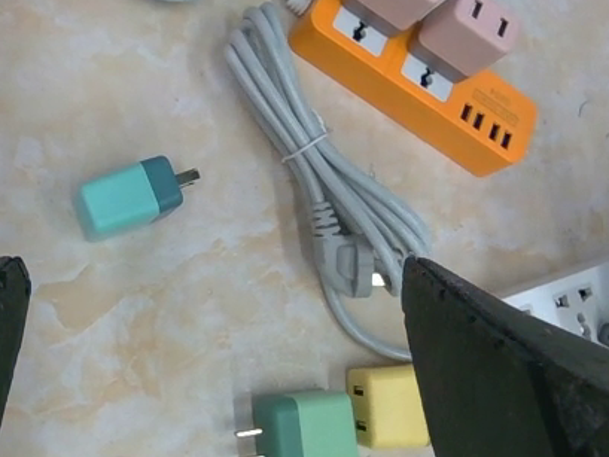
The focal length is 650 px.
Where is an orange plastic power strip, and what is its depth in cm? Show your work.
Pixel: (477, 125)
Endpoints: (312, 5), (524, 154)
Size in pixels = sqrt((524 - 312)^2 + (154 - 5)^2) = 259 px
Real size: about 15.9 cm
Depth = focal length * real size / size in pixels = 650 * 15.9 / 259 = 39.9 cm
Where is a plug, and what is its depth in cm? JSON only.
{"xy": [130, 198], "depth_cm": 30.0}
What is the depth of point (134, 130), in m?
0.351
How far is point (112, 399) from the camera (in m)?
0.317
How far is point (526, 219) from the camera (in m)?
0.419
